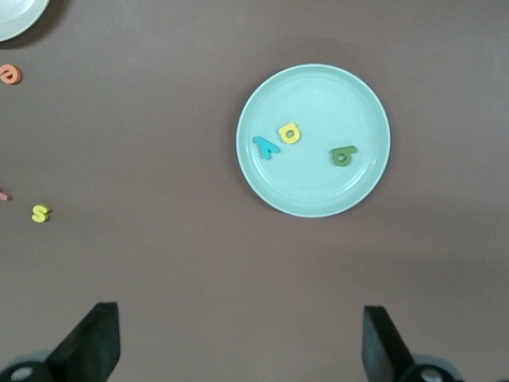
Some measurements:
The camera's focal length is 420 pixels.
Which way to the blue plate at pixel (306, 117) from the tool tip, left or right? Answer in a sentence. In this image, the blue plate at pixel (306, 117) sits on the gripper's right.
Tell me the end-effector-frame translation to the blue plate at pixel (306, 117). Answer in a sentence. The TCP reaches the blue plate at pixel (306, 117) after a tool-frame translation of 2.4 in right, 2.9 in up and 15.7 in forward.
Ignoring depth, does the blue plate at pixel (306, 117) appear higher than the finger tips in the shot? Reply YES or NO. YES.
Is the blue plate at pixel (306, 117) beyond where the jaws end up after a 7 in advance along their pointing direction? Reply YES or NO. YES
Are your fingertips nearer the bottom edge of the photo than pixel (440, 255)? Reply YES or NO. YES.
